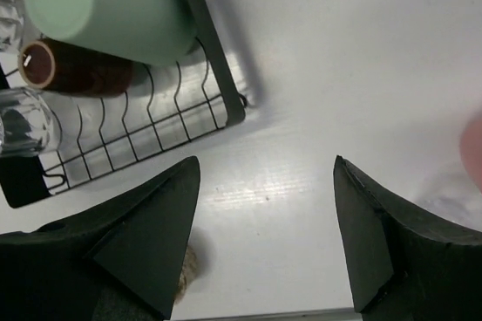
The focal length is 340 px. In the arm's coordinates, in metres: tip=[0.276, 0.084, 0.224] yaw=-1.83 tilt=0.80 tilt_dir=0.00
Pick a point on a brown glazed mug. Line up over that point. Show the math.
Brown glazed mug: at (52, 64)
Where the gripper would land: (327, 120)
Error right in the picture ≈ -0.221 m
Error up in the picture ≈ 0.054 m
Picture right, in the arm's axes = (cos(yaw), sin(yaw)) = (cos(-1.83), sin(-1.83)) = (-0.256, -0.967)
Picture up, in the arm's axes = (-sin(yaw), cos(yaw)) = (0.967, -0.256)
Move = error right × picture right + error up × picture up = -0.221 × (-0.256, -0.967) + 0.054 × (0.967, -0.256) = (0.109, 0.200) m
New position = tip + move = (0.276, 0.084) + (0.109, 0.200) = (0.385, 0.284) m
Distance to move = √(0.109² + 0.200²) = 0.228 m
Lined up to begin with (within 0.02 m)? 0.228 ≥ 0.02, so no
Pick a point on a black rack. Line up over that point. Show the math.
Black rack: at (174, 105)
Where the gripper would land: (327, 120)
Error right in the picture ≈ -0.168 m
Error up in the picture ≈ 0.013 m
Picture right, in the arm's axes = (cos(yaw), sin(yaw)) = (cos(-1.83), sin(-1.83)) = (-0.256, -0.967)
Picture up, in the arm's axes = (-sin(yaw), cos(yaw)) = (0.967, -0.256)
Move = error right × picture right + error up × picture up = -0.168 × (-0.256, -0.967) + 0.013 × (0.967, -0.256) = (0.056, 0.159) m
New position = tip + move = (0.276, 0.084) + (0.056, 0.159) = (0.332, 0.243) m
Distance to move = √(0.056² + 0.159²) = 0.169 m
Lined up to begin with (within 0.02 m)? 0.169 ≥ 0.02, so no
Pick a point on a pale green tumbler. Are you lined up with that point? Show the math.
Pale green tumbler: at (97, 5)
Where the gripper would land: (327, 120)
Error right in the picture ≈ -0.139 m
Error up in the picture ≈ 0.089 m
Picture right, in the arm's axes = (cos(yaw), sin(yaw)) = (cos(-1.83), sin(-1.83)) = (-0.256, -0.967)
Picture up, in the arm's axes = (-sin(yaw), cos(yaw)) = (0.967, -0.256)
Move = error right × picture right + error up × picture up = -0.139 × (-0.256, -0.967) + 0.089 × (0.967, -0.256) = (0.122, 0.112) m
New position = tip + move = (0.276, 0.084) + (0.122, 0.112) = (0.398, 0.196) m
Distance to move = √(0.122² + 0.112²) = 0.166 m
Lined up (within 0.02 m)? 0.166 ≥ 0.02, so no
